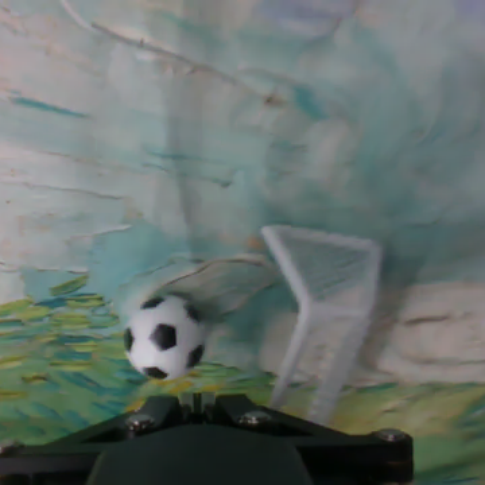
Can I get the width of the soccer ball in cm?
3.5
